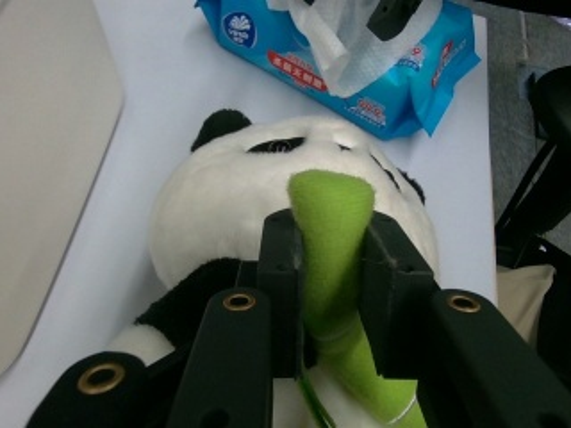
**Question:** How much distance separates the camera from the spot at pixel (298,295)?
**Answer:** 78 mm from the camera.

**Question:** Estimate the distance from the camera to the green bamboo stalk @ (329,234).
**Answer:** 92 mm, roughly.

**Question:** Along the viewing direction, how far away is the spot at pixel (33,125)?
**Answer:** It's roughly 203 mm from the lens.

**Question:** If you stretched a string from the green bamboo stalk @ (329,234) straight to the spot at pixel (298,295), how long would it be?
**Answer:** 20 mm or so.

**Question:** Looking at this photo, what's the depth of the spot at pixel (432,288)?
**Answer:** The spot at pixel (432,288) sits about 76 mm away.

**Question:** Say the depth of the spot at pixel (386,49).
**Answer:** The depth is 278 mm.

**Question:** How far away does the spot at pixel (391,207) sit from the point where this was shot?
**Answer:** Somewhere near 143 mm.

